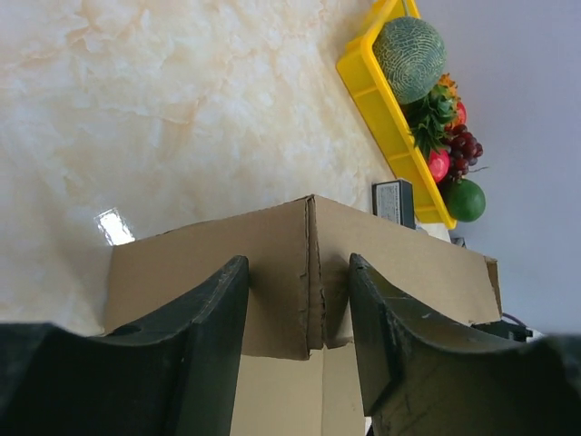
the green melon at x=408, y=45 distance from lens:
47 centimetres
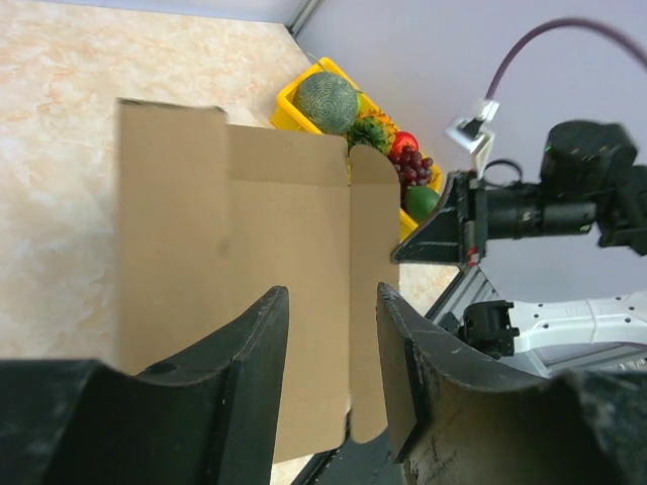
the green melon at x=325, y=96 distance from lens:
68 centimetres
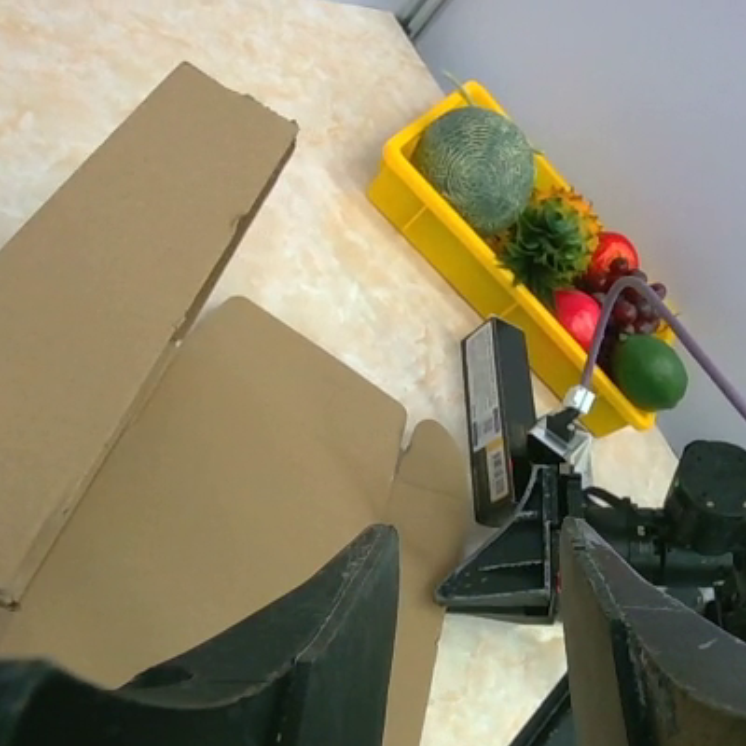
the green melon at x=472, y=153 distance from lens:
65 centimetres
